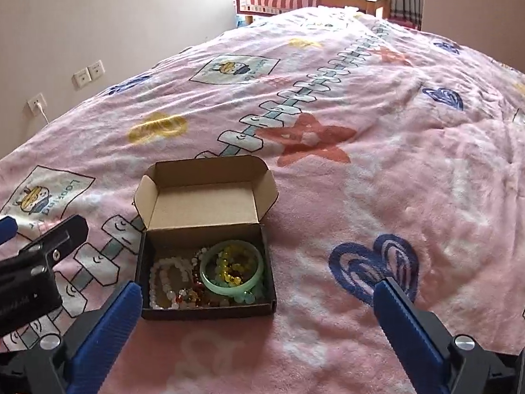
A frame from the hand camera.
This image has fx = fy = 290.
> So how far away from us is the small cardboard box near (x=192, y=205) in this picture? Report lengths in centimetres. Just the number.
38.7
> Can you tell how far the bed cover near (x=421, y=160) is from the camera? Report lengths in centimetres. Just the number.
44.6
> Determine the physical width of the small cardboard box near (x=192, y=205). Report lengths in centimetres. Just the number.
15.3
